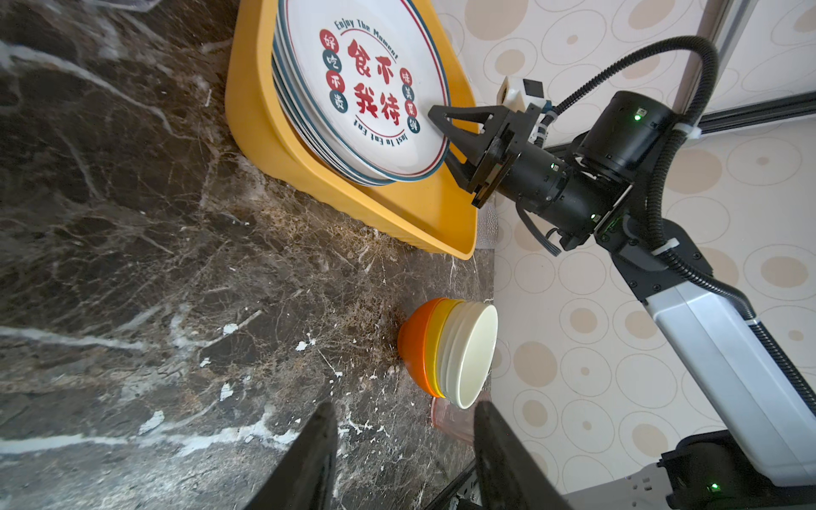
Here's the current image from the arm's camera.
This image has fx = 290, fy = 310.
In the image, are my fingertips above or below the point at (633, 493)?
The fingertips appear above the point at (633, 493) in the image.

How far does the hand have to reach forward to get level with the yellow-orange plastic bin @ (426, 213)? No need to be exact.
The remaining forward travel before the fingers are even with the yellow-orange plastic bin @ (426, 213) is 14 inches.

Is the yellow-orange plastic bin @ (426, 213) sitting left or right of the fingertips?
Compared with the jaws, the yellow-orange plastic bin @ (426, 213) is off to the right.

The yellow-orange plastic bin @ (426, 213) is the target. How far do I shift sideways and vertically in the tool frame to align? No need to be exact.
Aligning the claw with the yellow-orange plastic bin @ (426, 213) in gripper coordinates takes 2 inches right and 2 inches down.

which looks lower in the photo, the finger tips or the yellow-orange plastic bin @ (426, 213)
In the photo, the finger tips appear lower than the yellow-orange plastic bin @ (426, 213).

